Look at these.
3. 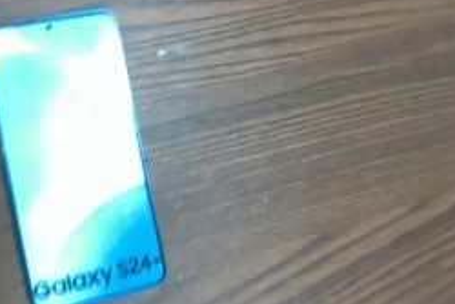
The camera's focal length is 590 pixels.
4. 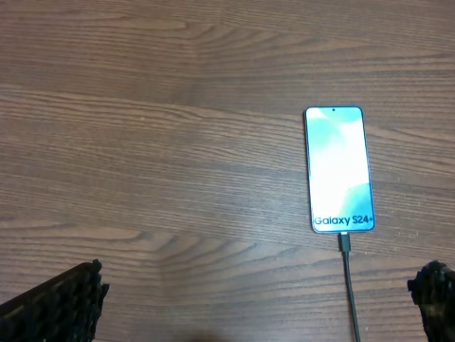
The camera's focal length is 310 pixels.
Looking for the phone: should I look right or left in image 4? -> Right.
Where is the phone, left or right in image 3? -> Left.
